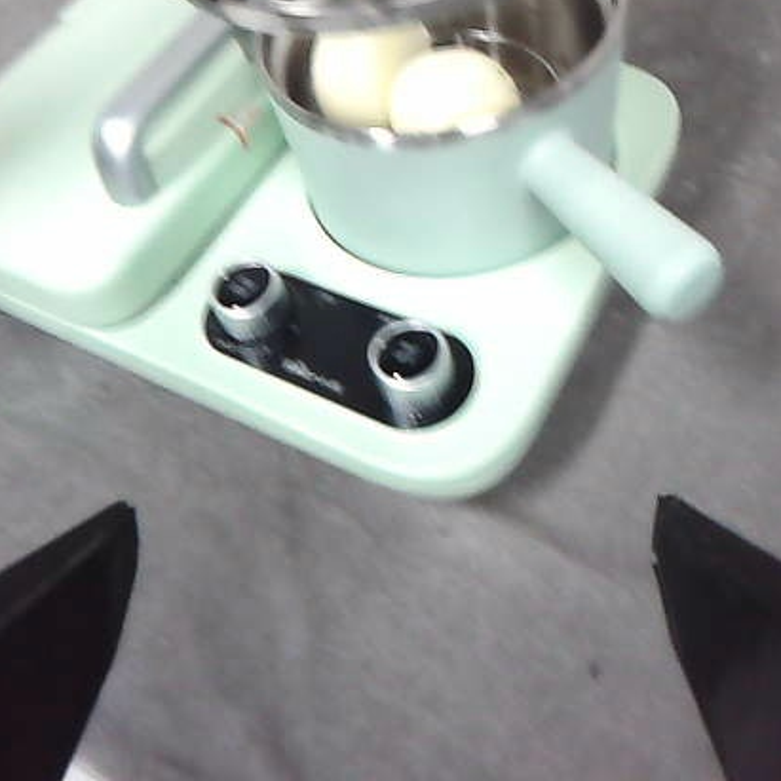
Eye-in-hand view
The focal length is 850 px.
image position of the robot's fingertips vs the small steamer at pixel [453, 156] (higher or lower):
lower
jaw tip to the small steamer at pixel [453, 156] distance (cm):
22.9
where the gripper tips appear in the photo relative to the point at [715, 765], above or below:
above
